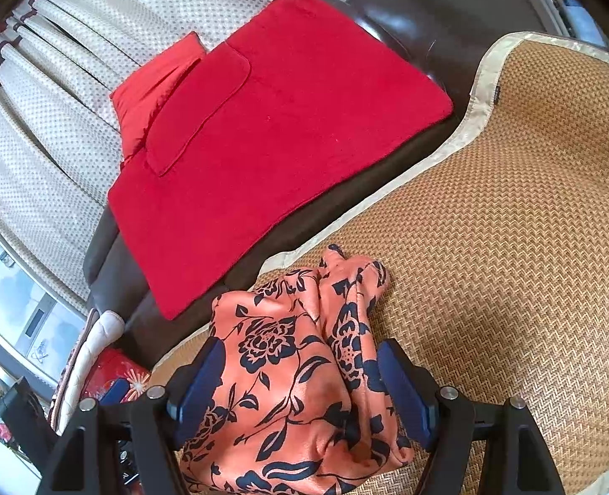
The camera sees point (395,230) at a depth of 322 millimeters.
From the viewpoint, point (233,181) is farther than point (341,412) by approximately 392 millimeters.
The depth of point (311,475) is 111 millimeters.
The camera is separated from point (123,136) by 661 millimeters.
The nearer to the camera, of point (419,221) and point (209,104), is point (419,221).
